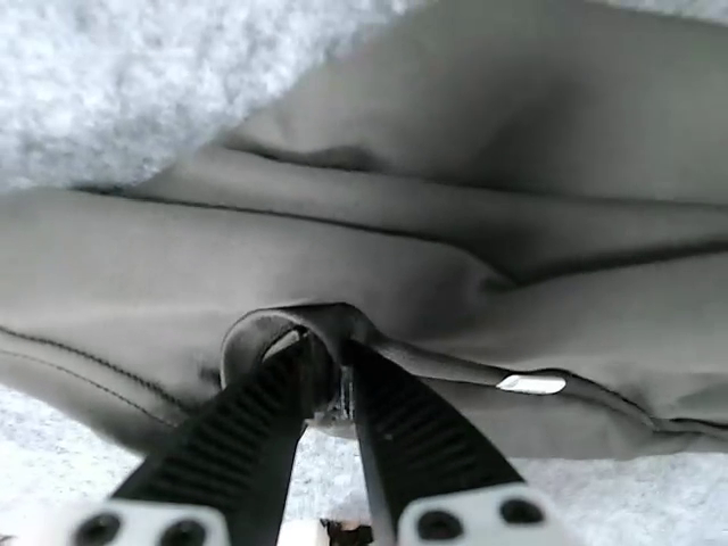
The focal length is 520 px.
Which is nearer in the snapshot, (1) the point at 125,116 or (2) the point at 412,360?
(1) the point at 125,116

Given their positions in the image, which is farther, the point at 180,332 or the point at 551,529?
the point at 180,332

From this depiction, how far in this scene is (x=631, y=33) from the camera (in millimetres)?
101

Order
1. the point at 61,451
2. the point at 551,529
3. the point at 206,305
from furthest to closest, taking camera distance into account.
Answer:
the point at 61,451 → the point at 206,305 → the point at 551,529

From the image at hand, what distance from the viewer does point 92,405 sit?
0.519 feet

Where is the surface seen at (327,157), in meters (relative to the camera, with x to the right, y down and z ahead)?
(-0.005, -0.025, 0.119)

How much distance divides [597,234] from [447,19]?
6.6 cm

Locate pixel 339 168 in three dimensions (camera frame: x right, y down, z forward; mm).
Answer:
(-2, -23, 121)

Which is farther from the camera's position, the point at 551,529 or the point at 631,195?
the point at 631,195

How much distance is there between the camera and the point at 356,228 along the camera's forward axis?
0.425ft

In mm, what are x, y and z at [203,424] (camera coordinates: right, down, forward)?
(-27, 29, 95)

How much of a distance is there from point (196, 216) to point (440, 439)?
7.7 centimetres

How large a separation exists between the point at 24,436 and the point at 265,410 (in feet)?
0.50

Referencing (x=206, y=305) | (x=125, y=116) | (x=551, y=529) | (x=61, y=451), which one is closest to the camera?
(x=551, y=529)

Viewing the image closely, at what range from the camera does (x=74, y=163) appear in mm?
120

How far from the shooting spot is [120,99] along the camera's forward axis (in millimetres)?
108

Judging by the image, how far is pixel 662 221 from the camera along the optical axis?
0.13m

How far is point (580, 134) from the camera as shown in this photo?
0.12 m

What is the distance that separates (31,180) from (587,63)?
0.13 m

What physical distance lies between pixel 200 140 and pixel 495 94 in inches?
2.57

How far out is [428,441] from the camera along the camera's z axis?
0.300 ft

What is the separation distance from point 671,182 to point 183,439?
0.398 feet

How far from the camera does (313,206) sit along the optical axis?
0.12 m
